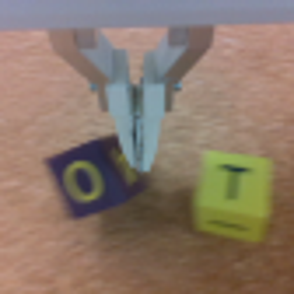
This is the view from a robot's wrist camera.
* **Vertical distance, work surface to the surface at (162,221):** 0 inches.
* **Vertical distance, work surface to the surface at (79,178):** 2 inches.
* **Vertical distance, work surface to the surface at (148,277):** 0 inches.
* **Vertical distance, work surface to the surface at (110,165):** 2 inches.
